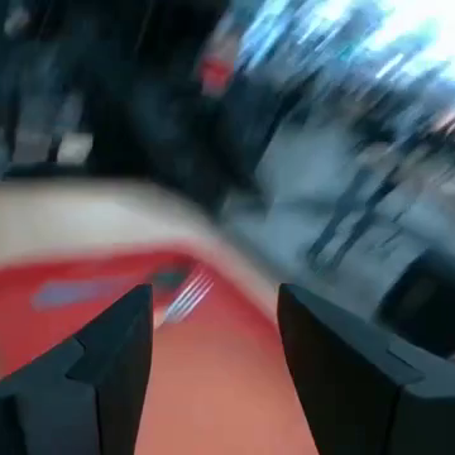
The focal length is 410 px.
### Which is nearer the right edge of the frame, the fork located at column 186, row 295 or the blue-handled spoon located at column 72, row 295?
the fork

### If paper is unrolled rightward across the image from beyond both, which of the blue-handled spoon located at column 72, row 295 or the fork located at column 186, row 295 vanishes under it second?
the fork

